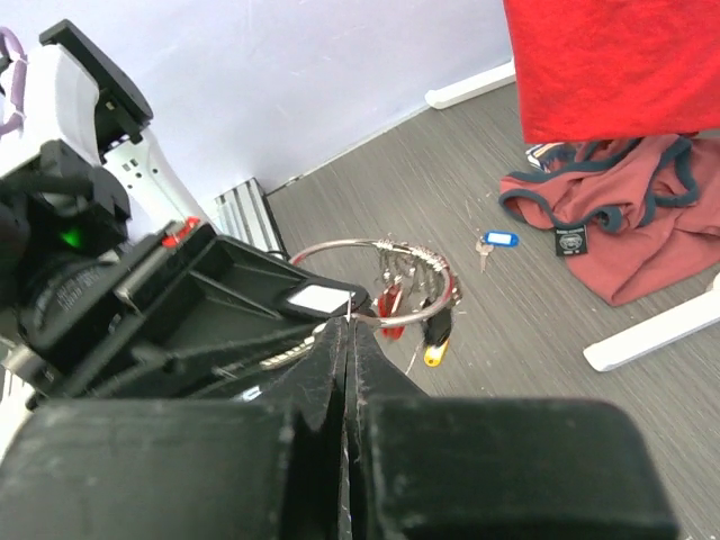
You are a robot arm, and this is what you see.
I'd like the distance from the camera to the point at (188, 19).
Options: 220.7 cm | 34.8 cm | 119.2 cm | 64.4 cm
64.4 cm
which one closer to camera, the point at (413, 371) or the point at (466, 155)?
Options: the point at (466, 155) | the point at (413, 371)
the point at (413, 371)
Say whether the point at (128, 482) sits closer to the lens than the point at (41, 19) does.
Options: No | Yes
Yes
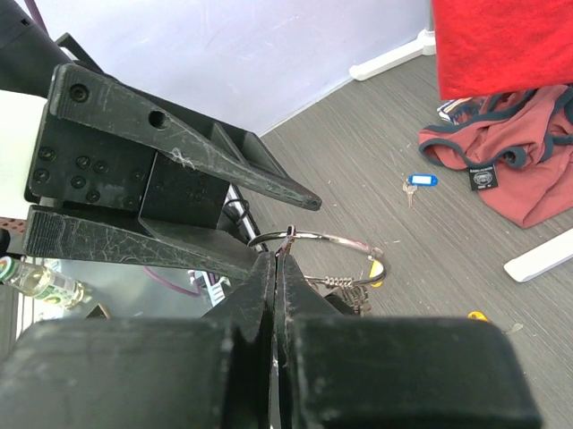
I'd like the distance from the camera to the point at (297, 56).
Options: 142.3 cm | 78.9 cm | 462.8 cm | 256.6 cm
78.9 cm
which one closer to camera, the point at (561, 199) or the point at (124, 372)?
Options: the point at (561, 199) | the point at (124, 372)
the point at (124, 372)
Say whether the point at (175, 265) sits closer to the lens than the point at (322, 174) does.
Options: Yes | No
Yes
